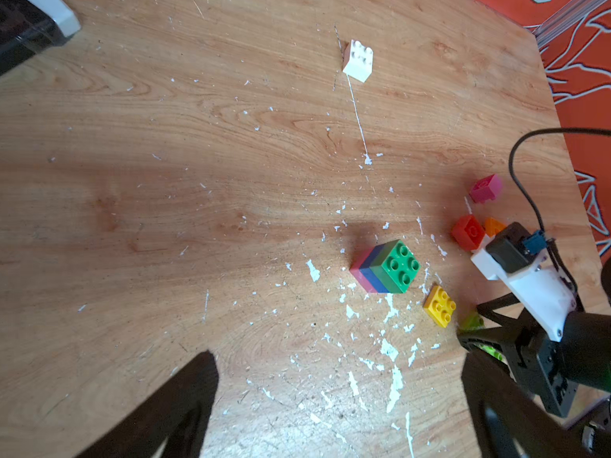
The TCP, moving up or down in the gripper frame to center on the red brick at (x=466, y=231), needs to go 8.1 centimeters down.
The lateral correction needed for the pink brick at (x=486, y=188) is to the right.
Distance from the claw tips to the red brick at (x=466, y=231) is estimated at 29.3 centimeters.
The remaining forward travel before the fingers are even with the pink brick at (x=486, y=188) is 28.0 centimeters.
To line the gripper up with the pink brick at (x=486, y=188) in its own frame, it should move 20.5 centimeters right and 4.6 centimeters down.
